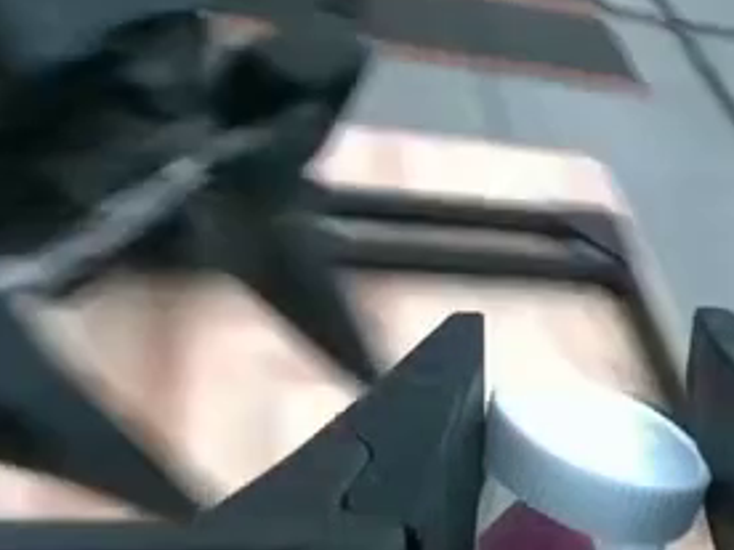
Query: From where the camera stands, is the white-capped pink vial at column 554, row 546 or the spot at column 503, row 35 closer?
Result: white-capped pink vial at column 554, row 546
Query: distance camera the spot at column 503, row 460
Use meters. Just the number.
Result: 0.092
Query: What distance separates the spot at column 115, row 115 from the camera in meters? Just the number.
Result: 0.215
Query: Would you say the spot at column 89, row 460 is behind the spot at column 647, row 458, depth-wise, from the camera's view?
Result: yes
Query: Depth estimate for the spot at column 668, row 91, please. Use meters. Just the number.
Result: 2.864
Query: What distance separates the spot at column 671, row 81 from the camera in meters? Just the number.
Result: 2.931
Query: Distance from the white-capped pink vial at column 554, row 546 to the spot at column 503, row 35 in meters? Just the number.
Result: 2.987
